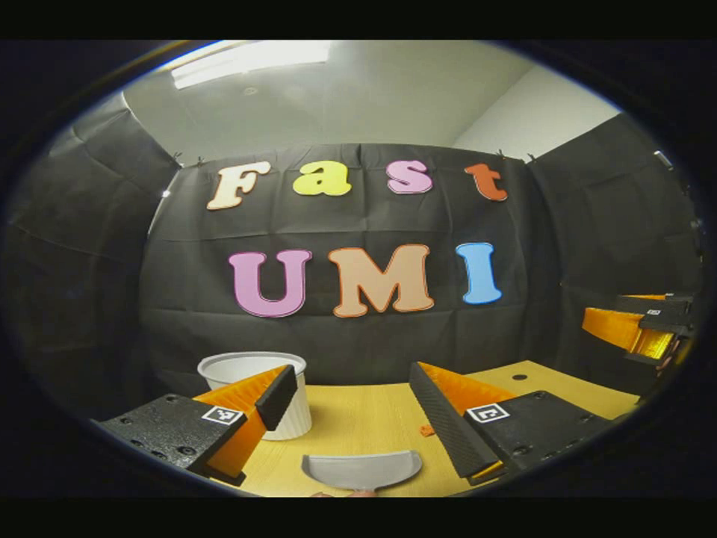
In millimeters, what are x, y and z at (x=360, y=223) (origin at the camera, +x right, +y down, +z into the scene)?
(7, -174, 774)

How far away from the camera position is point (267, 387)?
0.10 metres

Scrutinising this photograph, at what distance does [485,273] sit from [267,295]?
756 millimetres

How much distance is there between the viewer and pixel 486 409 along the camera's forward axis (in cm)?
6.3

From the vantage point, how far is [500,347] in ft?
2.35

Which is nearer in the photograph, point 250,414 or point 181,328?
point 250,414

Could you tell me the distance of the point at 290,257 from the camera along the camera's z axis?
0.75 m

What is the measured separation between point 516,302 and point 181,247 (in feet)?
4.34

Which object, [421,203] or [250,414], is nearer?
[250,414]

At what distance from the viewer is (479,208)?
785mm

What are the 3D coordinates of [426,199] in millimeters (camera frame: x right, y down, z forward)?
(242, -283, 787)

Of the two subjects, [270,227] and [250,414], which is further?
[270,227]

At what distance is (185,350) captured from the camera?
0.70 m

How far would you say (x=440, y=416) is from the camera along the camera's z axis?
8.1cm

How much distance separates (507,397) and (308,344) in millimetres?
714

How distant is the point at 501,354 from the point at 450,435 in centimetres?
87.1

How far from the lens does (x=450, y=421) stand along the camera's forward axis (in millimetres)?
69
